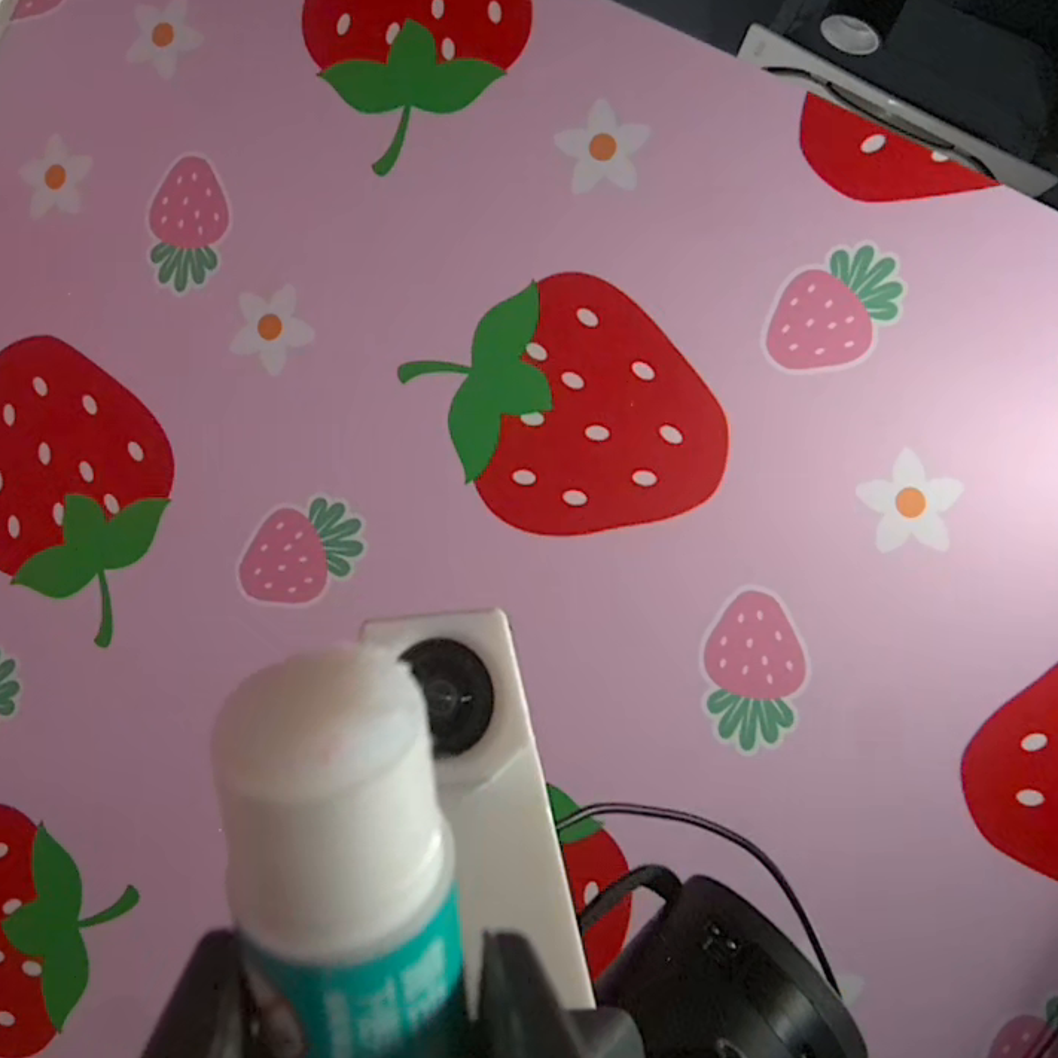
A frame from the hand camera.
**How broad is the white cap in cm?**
1.6

